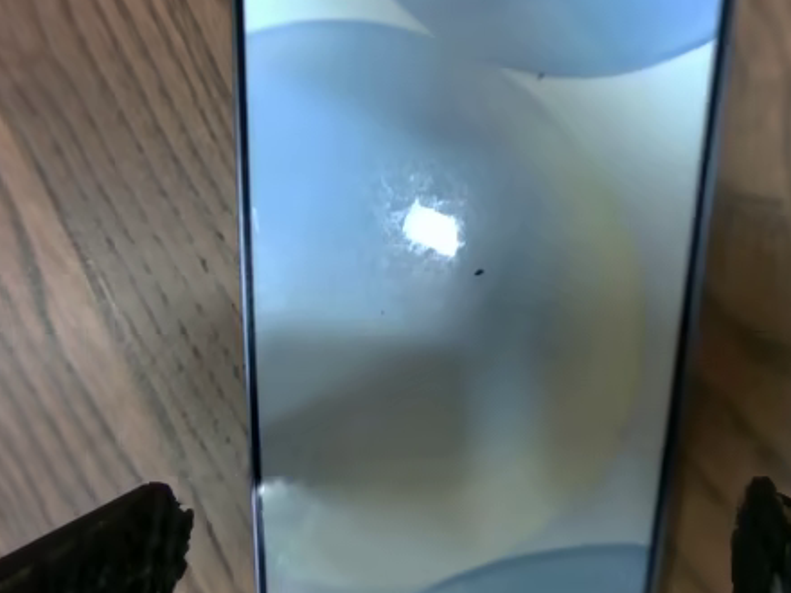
The sideways correction needed to align the end effector with the phone seen at (479, 121) is 0.3 centimeters right.
In the gripper's frame, the phone seen at (479, 121) sits relative to its pointing line, up or down, at 5.9 centimeters up.
Only counting the approach direction, the phone seen at (479, 121) is forward of the fingertip plane by 2.5 centimeters.
